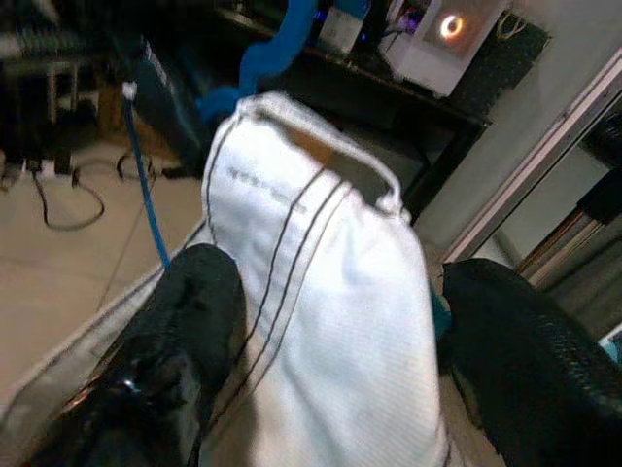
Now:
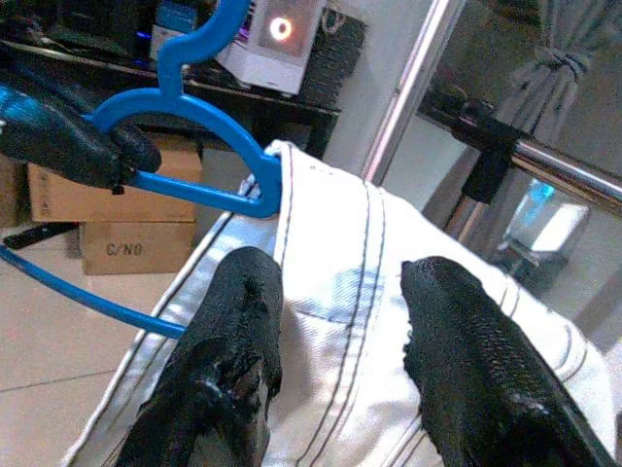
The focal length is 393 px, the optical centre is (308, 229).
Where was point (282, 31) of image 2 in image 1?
[451, 29]
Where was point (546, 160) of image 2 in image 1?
out of view
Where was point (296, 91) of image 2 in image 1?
[449, 94]
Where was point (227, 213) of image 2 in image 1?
moved
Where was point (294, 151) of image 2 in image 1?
moved
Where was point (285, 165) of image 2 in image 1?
moved
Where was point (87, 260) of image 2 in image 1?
hidden
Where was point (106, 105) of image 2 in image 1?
moved
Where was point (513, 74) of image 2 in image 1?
out of view
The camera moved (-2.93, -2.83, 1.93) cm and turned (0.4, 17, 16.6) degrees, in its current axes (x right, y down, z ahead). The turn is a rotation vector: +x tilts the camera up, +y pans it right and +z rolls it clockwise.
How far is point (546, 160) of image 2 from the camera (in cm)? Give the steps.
In image 1: out of view, so can't triangulate
Estimated depth: about 26.3 cm
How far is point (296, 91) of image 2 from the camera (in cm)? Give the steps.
In image 1: (449, 94)
Lens distortion: small
With the camera's turn undone = (449, 94) rotated by (-0.4, -17, -16.6) degrees = (287, 86)
Shift in x = 287 - 296 = -9 px, too small to triangulate
Estimated depth: about 118.6 cm
